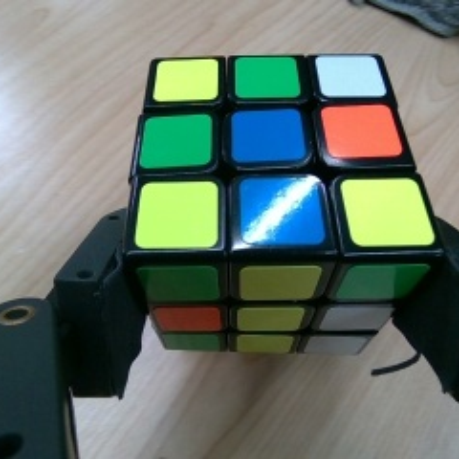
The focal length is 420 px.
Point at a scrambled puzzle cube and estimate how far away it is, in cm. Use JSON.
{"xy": [284, 243], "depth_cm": 6.6}
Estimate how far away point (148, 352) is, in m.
0.141
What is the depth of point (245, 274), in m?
0.069
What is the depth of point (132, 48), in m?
0.231
